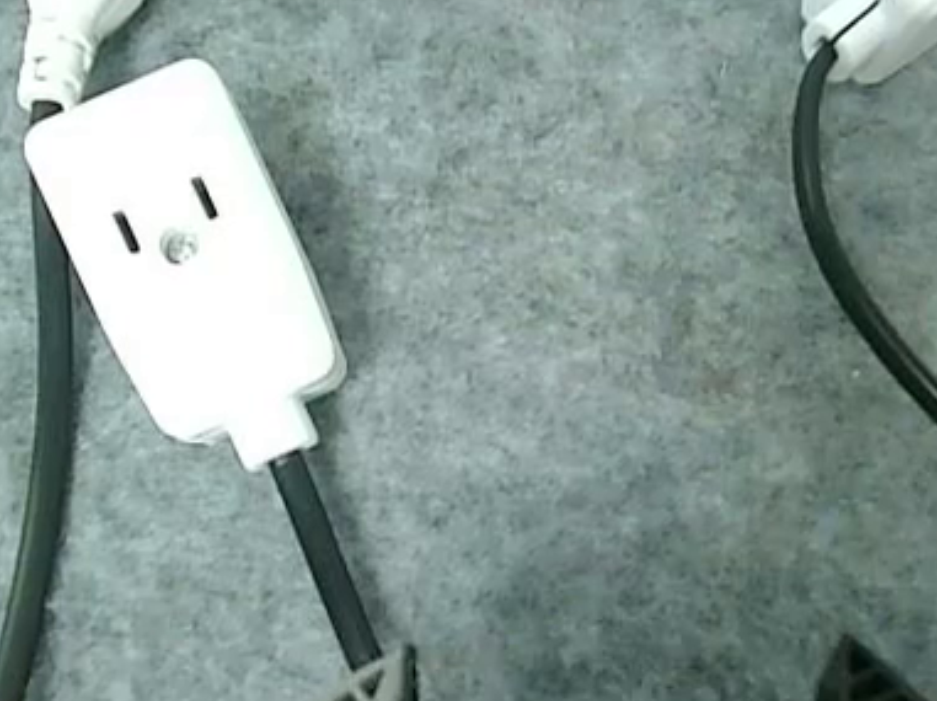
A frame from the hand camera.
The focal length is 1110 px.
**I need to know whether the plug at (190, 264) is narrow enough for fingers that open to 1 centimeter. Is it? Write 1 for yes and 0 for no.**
0

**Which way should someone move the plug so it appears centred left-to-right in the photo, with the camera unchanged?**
Right.

